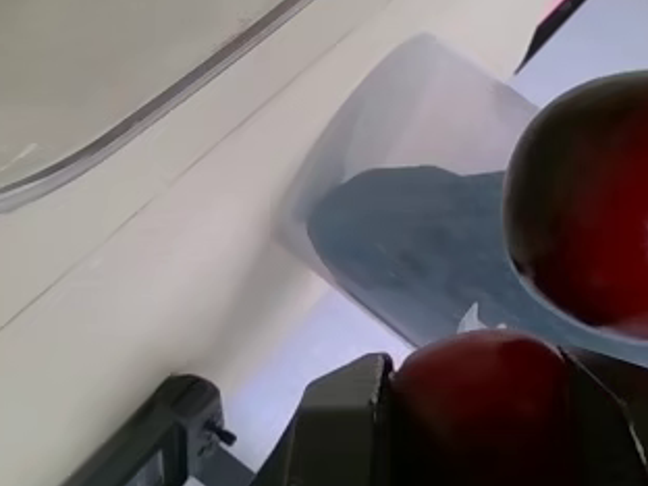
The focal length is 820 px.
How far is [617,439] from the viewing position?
0.07 metres

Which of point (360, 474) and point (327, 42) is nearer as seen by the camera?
point (360, 474)

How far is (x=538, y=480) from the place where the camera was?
84mm

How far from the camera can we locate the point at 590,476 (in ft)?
0.27

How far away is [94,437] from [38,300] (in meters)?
0.18

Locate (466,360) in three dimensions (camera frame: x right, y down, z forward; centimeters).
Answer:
(1.6, 1.4, 9.2)

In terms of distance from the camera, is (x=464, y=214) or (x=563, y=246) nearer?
(x=563, y=246)

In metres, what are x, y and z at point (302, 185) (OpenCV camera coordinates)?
(-0.011, -0.030, 0.450)

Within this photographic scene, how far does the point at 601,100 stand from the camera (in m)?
0.09

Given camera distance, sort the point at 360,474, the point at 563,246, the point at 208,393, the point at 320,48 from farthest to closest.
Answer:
the point at 208,393, the point at 320,48, the point at 563,246, the point at 360,474

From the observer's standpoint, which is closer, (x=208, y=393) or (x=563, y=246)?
(x=563, y=246)

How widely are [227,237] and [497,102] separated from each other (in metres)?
0.17

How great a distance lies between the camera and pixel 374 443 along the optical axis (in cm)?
7.3

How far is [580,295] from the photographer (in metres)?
0.09

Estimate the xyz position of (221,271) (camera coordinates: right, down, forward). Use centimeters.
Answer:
(-5.4, 1.6, 44.5)

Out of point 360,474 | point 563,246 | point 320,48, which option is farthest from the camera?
point 320,48

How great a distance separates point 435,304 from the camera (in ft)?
1.42

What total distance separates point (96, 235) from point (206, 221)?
0.09m

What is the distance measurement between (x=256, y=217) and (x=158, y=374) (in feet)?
0.36

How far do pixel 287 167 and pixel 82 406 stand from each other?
0.15 m

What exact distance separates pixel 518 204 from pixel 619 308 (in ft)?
0.06

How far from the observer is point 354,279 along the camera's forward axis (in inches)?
18.25

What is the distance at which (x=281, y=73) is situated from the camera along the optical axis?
335mm
